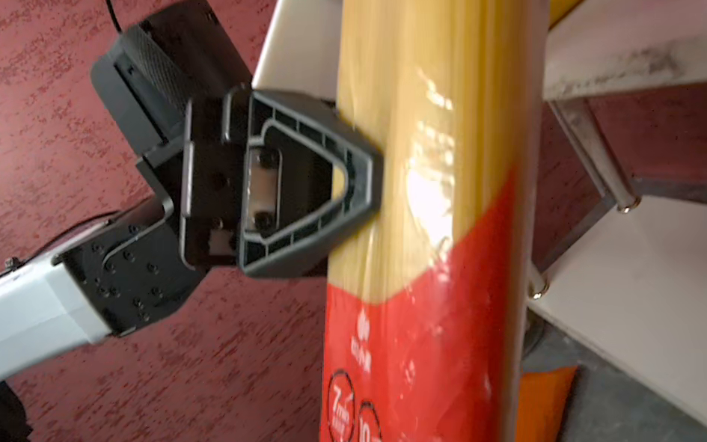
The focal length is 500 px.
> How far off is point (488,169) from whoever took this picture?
~10.1 centimeters
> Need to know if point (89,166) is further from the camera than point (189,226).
yep
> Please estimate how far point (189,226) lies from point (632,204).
~58.0 centimeters
